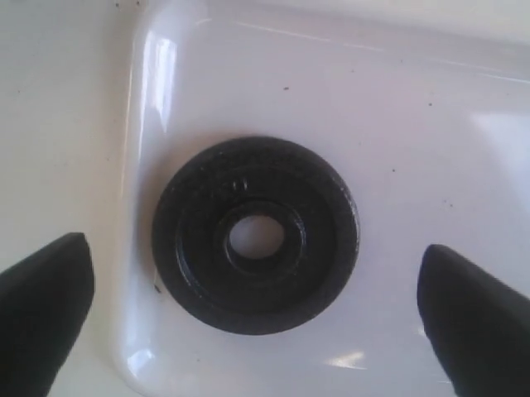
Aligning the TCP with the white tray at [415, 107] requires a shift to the right.
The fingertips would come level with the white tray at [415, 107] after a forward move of 8 cm.
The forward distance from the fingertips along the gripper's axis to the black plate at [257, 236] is 6 cm.
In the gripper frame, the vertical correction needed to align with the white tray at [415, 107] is 4 cm up.
